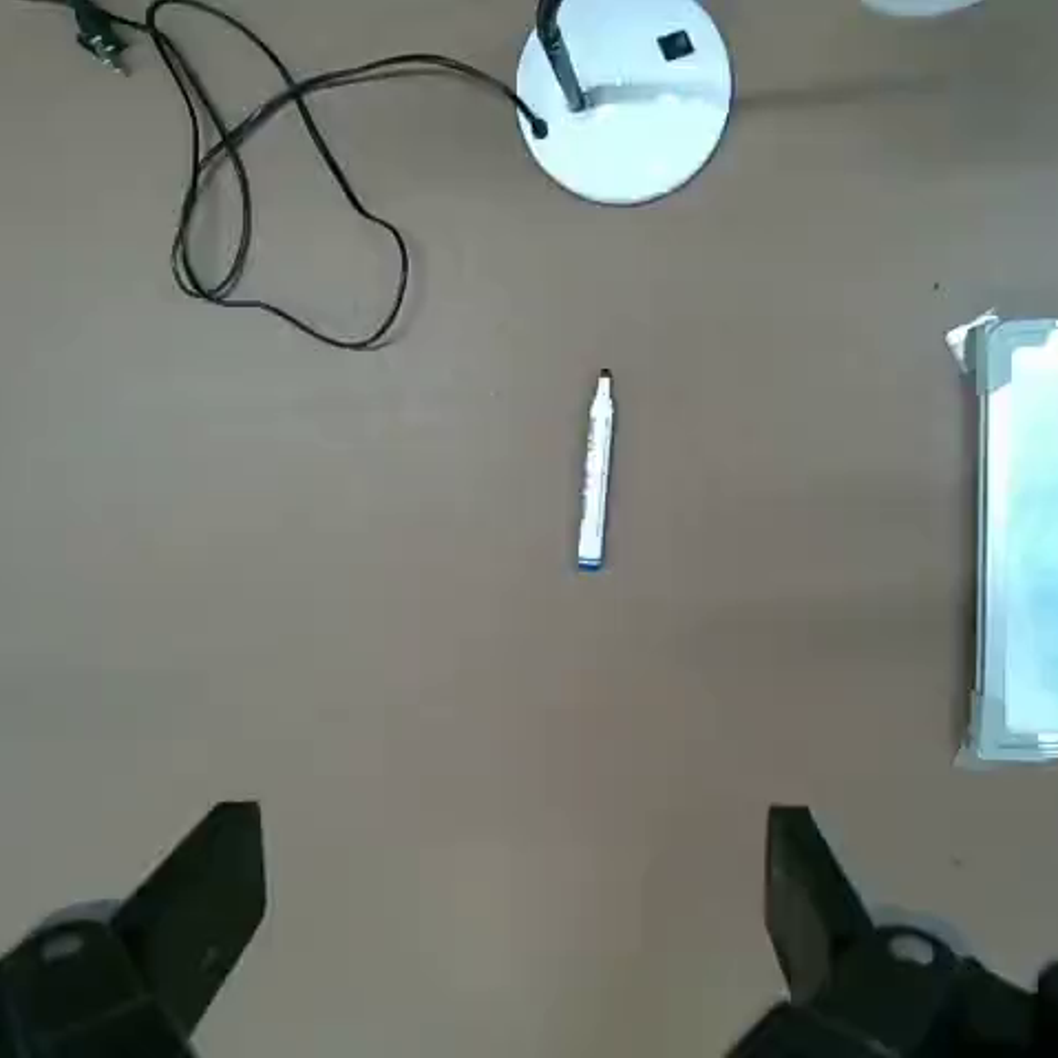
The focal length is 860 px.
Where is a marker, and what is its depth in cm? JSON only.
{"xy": [593, 475], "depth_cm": 58.1}
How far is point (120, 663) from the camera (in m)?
0.625
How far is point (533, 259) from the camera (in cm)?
57.5
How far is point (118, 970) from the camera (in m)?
0.092
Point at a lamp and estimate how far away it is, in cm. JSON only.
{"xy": [623, 96], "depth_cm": 54.7}
